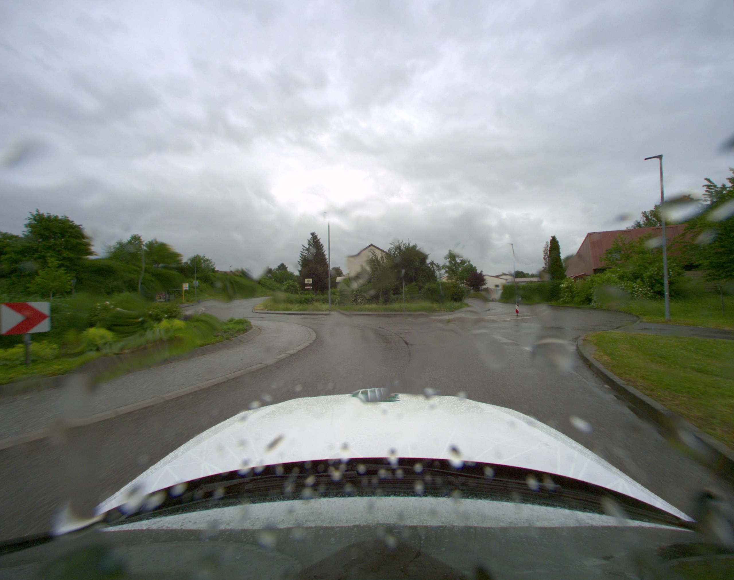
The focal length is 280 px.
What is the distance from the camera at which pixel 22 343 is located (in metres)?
6.20

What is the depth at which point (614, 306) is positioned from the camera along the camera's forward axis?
2084cm

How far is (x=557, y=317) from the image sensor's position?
15.8m

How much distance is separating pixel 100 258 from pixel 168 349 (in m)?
54.6

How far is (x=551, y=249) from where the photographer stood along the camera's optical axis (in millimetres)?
31247

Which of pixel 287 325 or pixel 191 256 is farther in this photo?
pixel 191 256

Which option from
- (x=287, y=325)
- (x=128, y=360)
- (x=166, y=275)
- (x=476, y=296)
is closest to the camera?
(x=128, y=360)

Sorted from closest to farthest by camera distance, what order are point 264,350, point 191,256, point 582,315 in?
point 264,350, point 582,315, point 191,256

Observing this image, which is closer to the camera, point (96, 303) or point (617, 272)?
point (96, 303)

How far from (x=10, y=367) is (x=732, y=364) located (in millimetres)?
12808

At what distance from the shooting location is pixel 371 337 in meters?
8.65

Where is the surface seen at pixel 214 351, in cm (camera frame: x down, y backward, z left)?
(143, -670, 361)

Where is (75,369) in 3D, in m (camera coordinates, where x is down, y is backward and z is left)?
(1.34, -4.88, 4.98)

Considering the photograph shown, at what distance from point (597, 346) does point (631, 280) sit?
2163 centimetres

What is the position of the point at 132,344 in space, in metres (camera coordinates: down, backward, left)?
(1.12, -6.02, 4.95)

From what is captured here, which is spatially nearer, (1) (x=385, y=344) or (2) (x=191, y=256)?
(1) (x=385, y=344)

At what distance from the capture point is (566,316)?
16.7m

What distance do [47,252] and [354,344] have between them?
4078cm

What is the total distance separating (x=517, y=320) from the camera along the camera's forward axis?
14462 mm

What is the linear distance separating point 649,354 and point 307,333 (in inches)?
351

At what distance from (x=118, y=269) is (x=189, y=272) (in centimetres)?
3476

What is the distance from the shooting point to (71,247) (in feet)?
105

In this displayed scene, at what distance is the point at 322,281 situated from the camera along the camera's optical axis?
179 ft
